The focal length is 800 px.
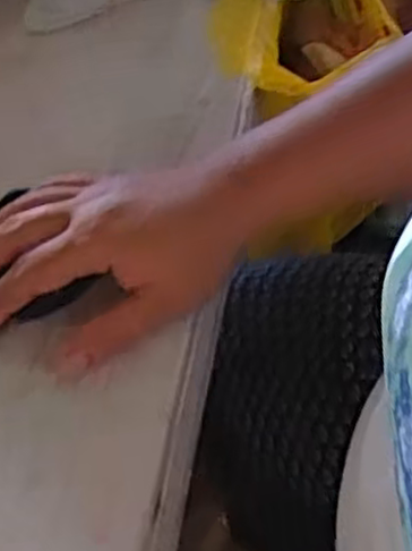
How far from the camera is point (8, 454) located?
0.369 metres

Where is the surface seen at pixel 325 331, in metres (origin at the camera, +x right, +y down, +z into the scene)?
(0.083, 0.038, 0.562)

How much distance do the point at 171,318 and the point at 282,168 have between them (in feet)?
0.303

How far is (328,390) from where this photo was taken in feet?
1.786

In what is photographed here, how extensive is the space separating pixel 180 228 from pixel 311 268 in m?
0.226

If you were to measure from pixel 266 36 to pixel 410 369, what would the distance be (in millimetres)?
327

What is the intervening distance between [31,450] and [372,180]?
0.205 m

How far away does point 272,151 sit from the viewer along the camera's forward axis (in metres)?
0.404

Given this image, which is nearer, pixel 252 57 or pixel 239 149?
pixel 239 149

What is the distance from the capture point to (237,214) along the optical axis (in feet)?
1.284

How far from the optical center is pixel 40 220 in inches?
15.36

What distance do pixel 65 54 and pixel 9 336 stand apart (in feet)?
0.765

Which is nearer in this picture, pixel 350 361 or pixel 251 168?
pixel 251 168

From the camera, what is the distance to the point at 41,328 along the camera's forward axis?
405mm

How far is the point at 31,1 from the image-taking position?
565mm

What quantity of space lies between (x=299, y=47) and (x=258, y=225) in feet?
1.381

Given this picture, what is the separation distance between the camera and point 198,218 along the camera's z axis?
0.391 meters

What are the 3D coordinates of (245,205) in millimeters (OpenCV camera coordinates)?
(19, -34, 393)

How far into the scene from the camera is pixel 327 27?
75.0cm

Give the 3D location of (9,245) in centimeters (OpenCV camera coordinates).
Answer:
(-9.5, -1.5, 39.3)
